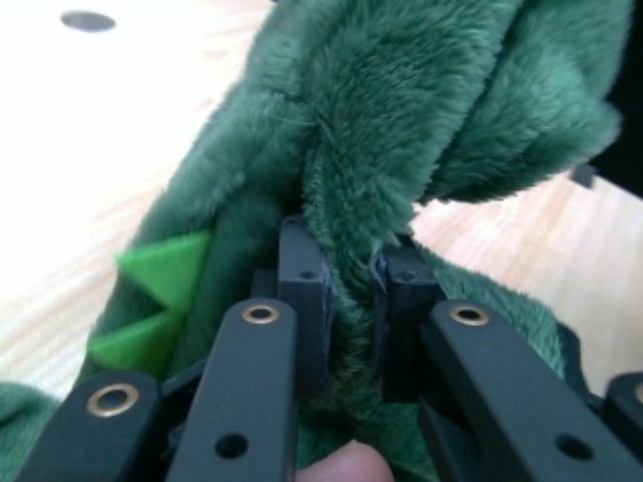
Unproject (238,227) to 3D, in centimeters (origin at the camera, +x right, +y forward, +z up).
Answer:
(-2.0, 10.5, 0.3)

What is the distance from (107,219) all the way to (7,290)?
0.062 metres

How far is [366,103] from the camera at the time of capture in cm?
9.4

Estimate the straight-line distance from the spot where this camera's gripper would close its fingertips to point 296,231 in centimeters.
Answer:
1.7

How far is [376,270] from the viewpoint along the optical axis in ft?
0.308

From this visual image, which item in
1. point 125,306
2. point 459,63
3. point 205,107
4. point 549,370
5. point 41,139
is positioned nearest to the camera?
point 549,370

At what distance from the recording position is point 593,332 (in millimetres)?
281

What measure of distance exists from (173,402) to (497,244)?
0.967 ft

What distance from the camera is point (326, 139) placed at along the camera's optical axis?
0.098 meters

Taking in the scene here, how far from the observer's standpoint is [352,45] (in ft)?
0.306

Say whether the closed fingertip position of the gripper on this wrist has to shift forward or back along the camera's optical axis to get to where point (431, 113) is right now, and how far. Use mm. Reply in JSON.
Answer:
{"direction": "back", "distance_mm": 22}

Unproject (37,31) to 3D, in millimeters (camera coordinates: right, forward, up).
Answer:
(-244, 356, 180)

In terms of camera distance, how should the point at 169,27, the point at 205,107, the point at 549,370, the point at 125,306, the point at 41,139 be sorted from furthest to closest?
the point at 169,27 > the point at 205,107 > the point at 41,139 > the point at 125,306 > the point at 549,370

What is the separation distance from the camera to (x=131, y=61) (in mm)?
363

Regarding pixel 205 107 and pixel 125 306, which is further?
pixel 205 107

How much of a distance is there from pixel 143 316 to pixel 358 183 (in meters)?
0.065

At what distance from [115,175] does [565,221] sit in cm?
34.5

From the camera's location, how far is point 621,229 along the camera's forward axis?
38.5 cm

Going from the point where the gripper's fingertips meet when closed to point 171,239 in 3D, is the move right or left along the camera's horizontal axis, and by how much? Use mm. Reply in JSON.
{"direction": "left", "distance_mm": 41}

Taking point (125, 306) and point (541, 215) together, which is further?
point (541, 215)

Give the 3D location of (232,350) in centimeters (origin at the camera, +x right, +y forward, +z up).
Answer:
(-1.4, 6.5, -1.7)

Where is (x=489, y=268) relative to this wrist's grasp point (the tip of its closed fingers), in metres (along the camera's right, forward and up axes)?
(0.109, 0.187, -0.016)

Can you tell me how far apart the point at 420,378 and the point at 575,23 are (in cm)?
9.3

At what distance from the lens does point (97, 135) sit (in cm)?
28.3

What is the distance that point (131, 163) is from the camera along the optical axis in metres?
0.273

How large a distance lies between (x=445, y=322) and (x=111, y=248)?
19.9cm

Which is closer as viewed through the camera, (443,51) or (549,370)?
(549,370)
